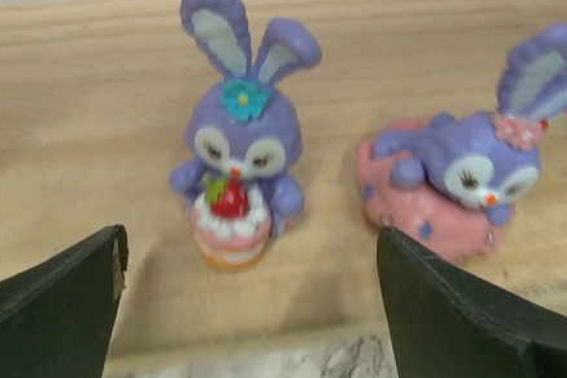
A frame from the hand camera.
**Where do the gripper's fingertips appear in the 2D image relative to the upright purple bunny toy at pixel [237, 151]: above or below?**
below

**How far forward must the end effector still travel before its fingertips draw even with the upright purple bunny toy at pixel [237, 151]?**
2.3 cm

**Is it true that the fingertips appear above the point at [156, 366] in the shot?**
yes

